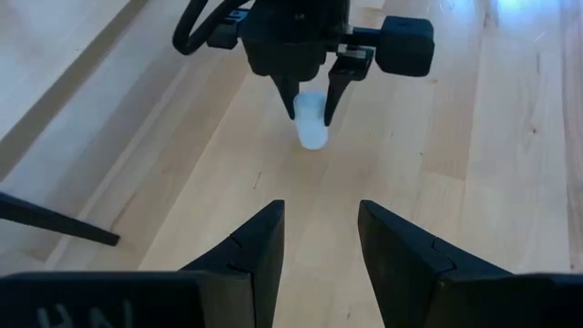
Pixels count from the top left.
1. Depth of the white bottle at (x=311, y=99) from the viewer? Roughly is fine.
29 cm
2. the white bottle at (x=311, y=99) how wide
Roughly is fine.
3 cm
